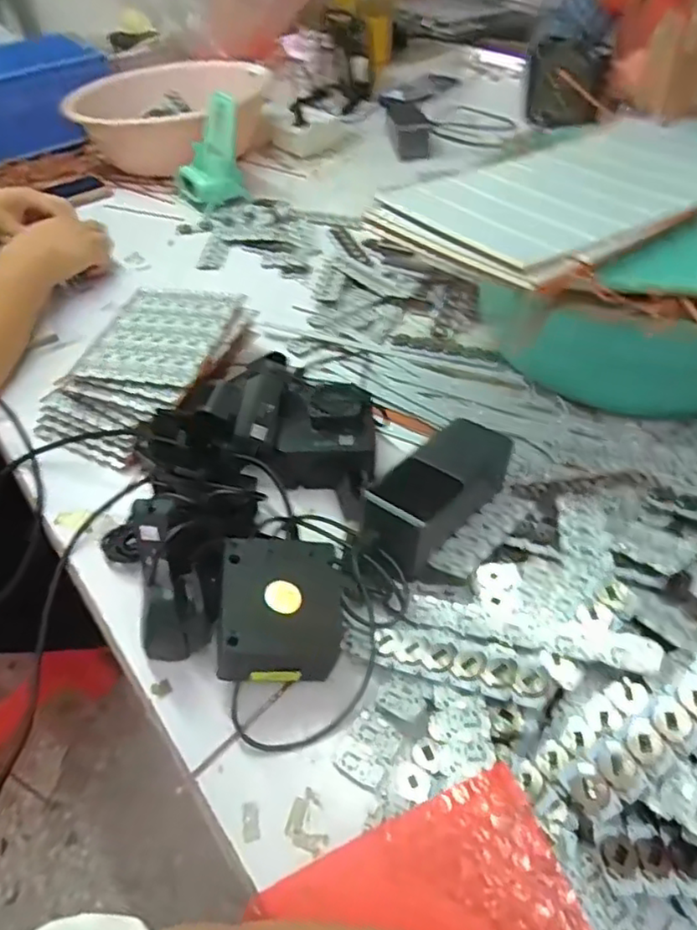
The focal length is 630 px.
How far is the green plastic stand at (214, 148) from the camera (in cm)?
89.3
